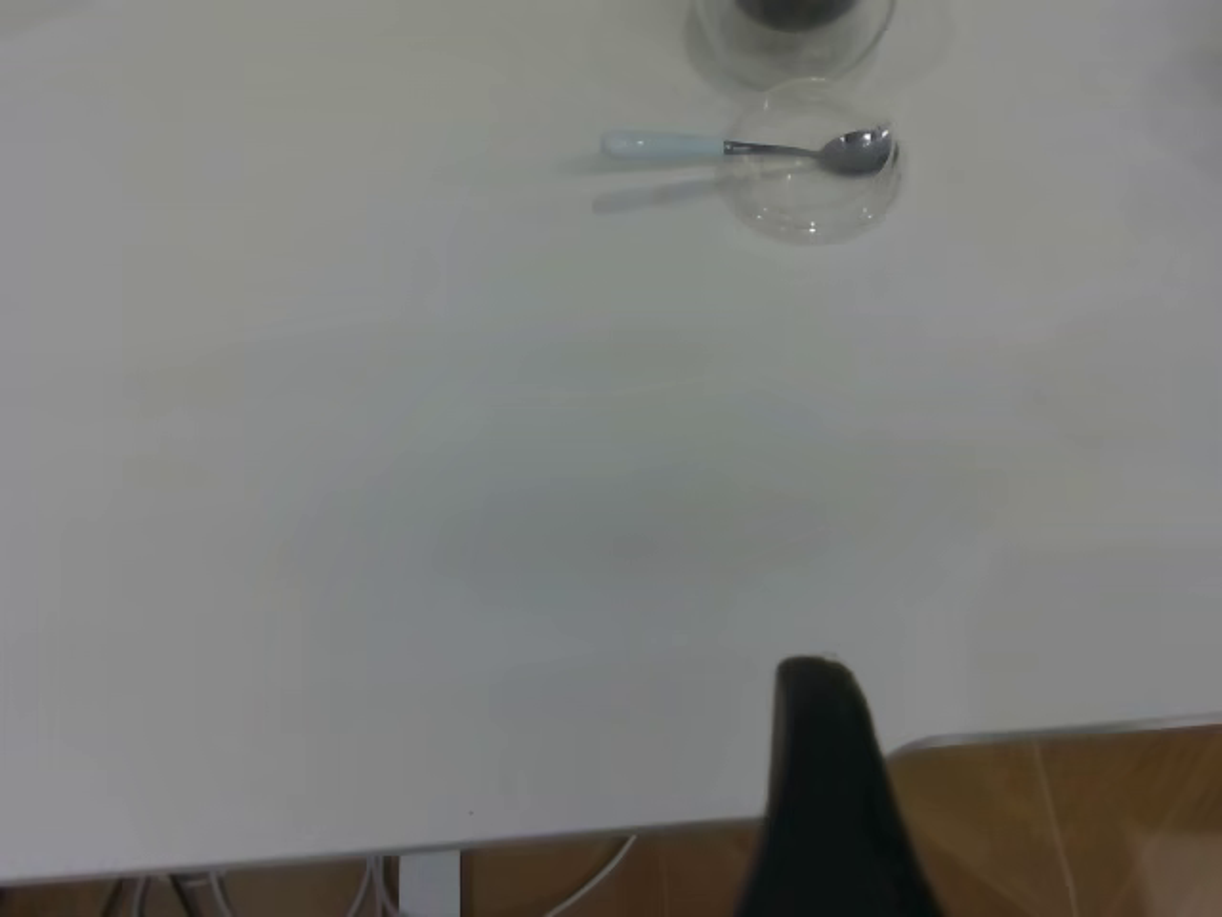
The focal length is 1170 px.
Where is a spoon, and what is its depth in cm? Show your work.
Pixel: (860, 151)
Edges: (608, 154), (890, 150)
Size in the image = sqrt((890 - 608)^2 + (154 - 150)^2) = 282 px
True size: about 13.8 cm
Distance from the camera = focal length * true size / size in the image = 1170 * 13.8 / 282 = 57.3 cm
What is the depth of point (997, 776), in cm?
123.8
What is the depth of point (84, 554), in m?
0.498
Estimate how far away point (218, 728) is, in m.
0.466
